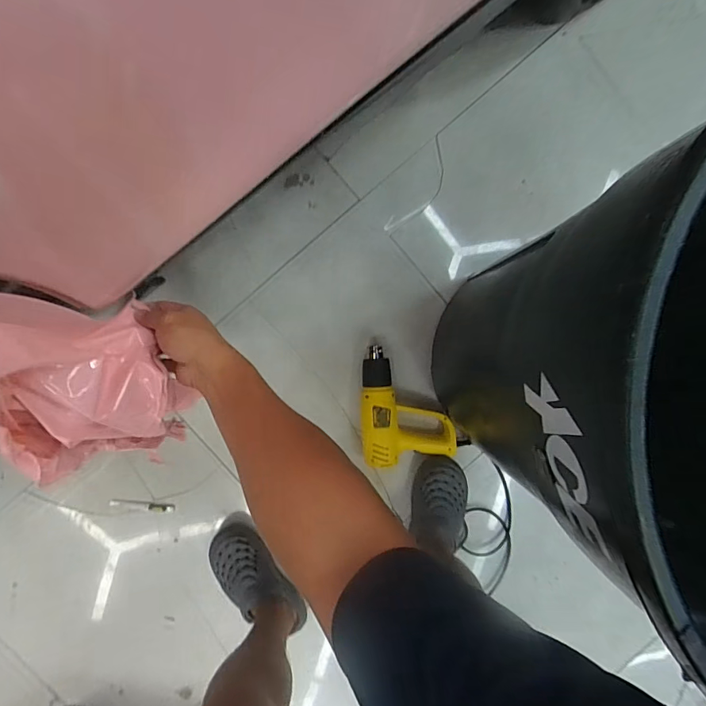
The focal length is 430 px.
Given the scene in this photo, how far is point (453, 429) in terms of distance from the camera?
0.895 metres

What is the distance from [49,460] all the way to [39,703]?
88.9 centimetres

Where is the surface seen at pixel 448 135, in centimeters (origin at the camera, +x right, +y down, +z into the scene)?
(20.9, -47.5, 94.6)

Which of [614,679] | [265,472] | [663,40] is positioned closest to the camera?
[614,679]

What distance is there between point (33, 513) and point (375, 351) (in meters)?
0.774

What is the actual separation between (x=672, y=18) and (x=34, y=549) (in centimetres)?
190.0

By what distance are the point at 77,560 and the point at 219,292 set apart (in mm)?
631

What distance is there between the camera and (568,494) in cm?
36.5

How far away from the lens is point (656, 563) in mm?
253

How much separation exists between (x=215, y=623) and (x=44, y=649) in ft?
1.177

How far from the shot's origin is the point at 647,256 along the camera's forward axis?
0.269 metres

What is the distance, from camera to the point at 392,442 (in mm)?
871

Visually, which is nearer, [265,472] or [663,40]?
[265,472]

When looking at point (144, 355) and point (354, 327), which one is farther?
point (354, 327)

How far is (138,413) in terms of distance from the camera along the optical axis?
0.454m

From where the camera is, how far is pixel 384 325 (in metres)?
0.934

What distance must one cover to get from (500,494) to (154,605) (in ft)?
2.551

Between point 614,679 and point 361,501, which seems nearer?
point 614,679

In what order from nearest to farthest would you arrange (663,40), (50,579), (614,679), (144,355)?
(614,679) < (144,355) < (50,579) < (663,40)

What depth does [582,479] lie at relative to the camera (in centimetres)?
33.2

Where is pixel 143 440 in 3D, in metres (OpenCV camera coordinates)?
(-0.263, 0.109, 0.543)

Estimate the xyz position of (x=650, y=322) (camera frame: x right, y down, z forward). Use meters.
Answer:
(0.173, -0.018, 0.252)

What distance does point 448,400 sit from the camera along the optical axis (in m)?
0.871
